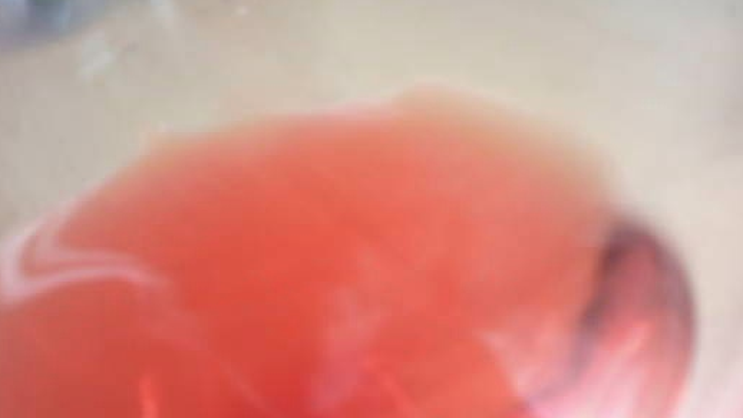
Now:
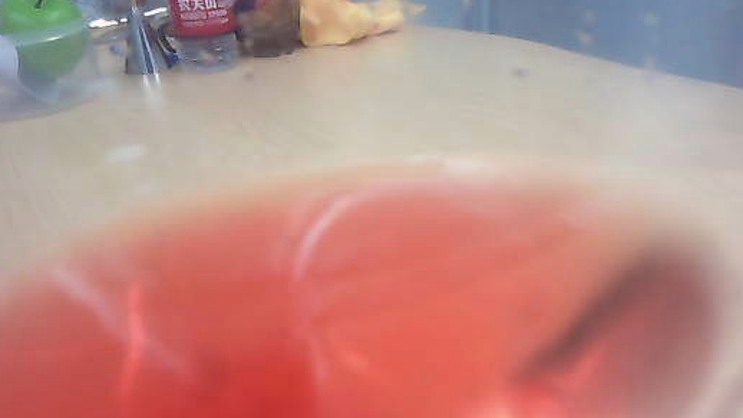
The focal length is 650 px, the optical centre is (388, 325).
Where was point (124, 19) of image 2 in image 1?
out of view
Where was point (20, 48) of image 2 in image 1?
out of view
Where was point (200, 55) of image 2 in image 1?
out of view
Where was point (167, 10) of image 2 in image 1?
out of view
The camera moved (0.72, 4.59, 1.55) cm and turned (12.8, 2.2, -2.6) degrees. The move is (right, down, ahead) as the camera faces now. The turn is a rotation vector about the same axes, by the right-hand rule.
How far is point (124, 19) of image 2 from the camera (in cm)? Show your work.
Match in image 1: out of view, so can't triangulate
Estimated depth ≈ 67.0 cm
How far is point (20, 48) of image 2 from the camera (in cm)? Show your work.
Match in image 1: out of view, so can't triangulate
Estimated depth ≈ 54.3 cm
